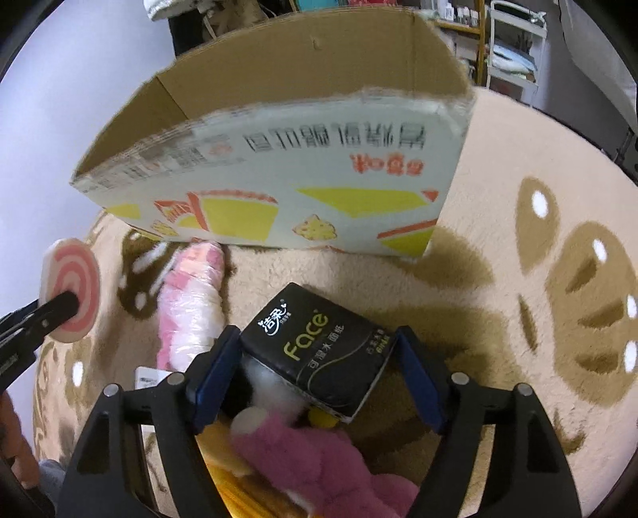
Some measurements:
Estimate the extra distance from the camera to the surface at (348, 336) compared with the pink plush at (319, 458). (Unit: millimeters) Tell me briefly. 31 millimetres, approximately.
From this vantage point, how far off is the black tissue pack at (319, 350)? (Unit: millimeters) Tell me briefly. Close to 103 millimetres.
Depth estimate for the surface at (427, 296), please. (Unit: millimeters) Tell me briefly. I'd estimate 134 millimetres.
